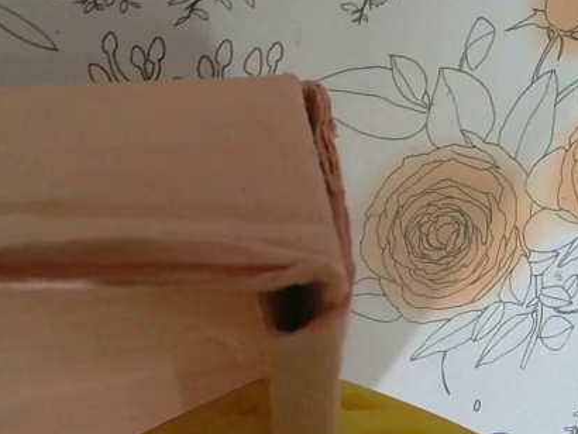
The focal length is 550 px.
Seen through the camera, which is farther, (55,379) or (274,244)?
(55,379)

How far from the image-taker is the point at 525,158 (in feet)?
0.389

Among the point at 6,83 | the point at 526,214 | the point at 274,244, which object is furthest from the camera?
the point at 526,214

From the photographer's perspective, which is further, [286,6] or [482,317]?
[482,317]

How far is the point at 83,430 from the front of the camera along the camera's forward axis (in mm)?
108

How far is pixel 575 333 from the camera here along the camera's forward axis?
13.6 cm

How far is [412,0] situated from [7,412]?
0.108m

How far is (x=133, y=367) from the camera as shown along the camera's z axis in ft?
0.331

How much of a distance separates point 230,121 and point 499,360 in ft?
0.341

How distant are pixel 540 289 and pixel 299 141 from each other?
0.316ft

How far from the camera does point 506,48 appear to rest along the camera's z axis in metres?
0.110

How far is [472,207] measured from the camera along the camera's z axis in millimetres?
120

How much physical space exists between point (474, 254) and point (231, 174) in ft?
0.282

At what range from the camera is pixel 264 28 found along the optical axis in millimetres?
101

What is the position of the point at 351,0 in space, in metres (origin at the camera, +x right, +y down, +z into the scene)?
(0.012, -0.041, 0.102)

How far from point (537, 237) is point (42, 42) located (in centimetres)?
11.0

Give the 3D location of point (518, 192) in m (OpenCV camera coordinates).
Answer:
(0.051, -0.006, 0.121)

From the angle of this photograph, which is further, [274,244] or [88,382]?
[88,382]

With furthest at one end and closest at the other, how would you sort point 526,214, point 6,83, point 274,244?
point 526,214 > point 6,83 > point 274,244

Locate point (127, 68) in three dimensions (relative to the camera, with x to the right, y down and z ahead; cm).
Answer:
(-2.9, -2.7, 9.8)

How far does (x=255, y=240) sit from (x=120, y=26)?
0.220ft

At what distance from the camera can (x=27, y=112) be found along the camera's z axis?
6.1 cm

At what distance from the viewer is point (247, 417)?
3.03 inches
